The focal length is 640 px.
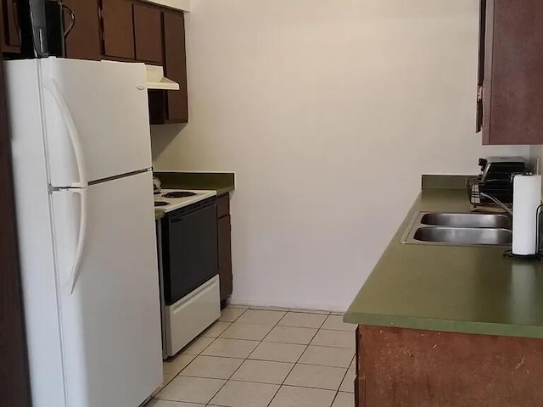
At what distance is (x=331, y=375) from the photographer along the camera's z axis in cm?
345

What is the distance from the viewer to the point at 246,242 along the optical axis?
458 cm

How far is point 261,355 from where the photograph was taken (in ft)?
12.3

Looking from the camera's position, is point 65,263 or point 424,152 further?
point 424,152

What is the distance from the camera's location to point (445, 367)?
1.73 m

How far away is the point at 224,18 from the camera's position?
14.4 ft

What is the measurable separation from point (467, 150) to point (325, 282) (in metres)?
1.31

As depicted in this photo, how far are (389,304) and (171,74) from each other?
2.92 m

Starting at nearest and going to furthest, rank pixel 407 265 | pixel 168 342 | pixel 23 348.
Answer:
pixel 407 265 < pixel 23 348 < pixel 168 342

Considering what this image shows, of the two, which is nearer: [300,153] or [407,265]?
[407,265]

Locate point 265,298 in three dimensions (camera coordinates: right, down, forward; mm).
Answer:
(-40, 687, 4613)

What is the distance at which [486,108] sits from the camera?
1.81 metres

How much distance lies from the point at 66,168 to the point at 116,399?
106cm

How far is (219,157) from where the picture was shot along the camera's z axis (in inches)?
179

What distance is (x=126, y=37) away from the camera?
3.72 m

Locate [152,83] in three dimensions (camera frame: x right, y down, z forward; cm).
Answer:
(-66, -67, 357)

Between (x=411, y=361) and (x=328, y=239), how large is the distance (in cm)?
265

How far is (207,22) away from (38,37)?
6.42 feet

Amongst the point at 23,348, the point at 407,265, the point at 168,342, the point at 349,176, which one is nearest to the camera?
the point at 407,265

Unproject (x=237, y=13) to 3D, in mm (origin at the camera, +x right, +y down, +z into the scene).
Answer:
(-233, -1286, 4348)

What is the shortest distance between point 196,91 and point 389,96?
53.1 inches

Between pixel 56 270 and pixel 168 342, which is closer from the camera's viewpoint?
pixel 56 270

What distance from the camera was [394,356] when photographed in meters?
1.76
